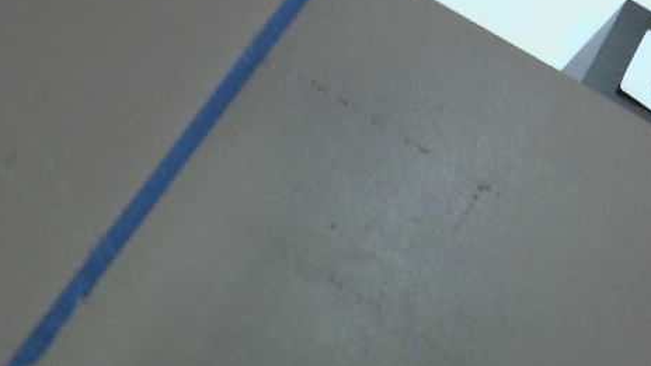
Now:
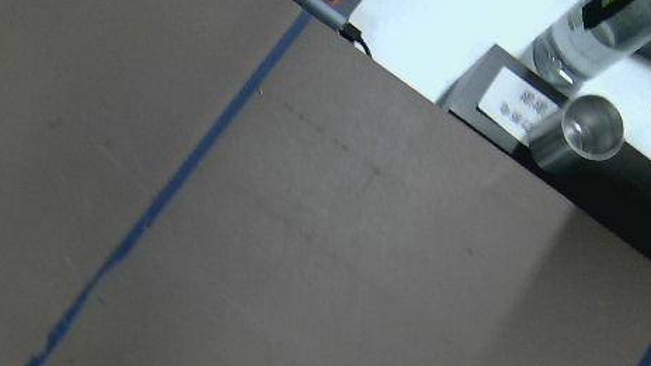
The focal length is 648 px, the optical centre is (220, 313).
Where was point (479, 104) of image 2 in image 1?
[620, 84]
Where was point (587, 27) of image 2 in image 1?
out of view
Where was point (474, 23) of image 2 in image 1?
out of view
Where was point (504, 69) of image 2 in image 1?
[649, 34]
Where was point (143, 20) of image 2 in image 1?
out of view
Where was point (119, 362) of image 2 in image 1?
out of view
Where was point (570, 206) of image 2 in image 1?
out of view
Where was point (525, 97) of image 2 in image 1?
out of view
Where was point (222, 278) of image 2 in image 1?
out of view
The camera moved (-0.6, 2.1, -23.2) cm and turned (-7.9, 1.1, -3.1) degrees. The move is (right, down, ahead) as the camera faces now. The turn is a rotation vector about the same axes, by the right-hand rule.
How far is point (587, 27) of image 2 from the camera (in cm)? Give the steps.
Same point in image 1: out of view, so can't triangulate
Depth ≈ 57.0 cm
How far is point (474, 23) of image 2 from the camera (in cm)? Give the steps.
Same point in image 1: out of view, so can't triangulate
Depth ≈ 65.2 cm
